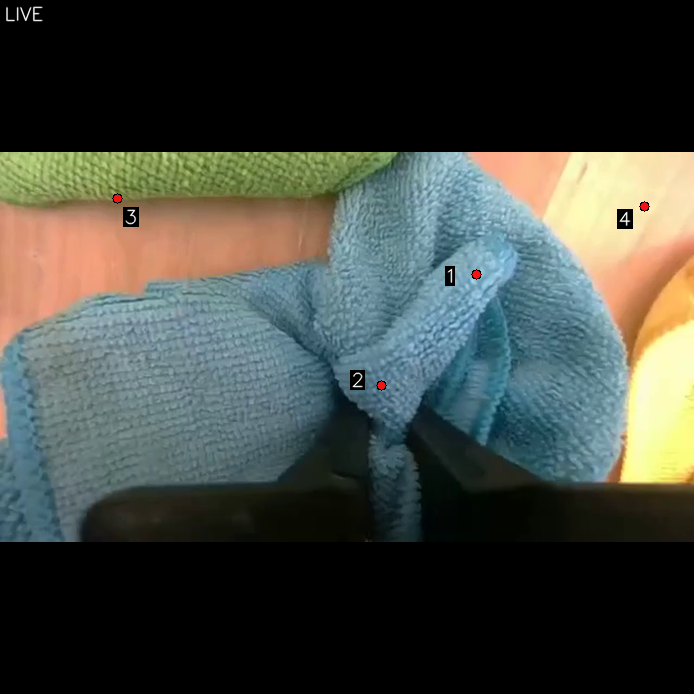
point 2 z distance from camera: 8 centimeters
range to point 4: 10 centimeters
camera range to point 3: 8 centimeters
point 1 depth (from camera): 9 centimeters
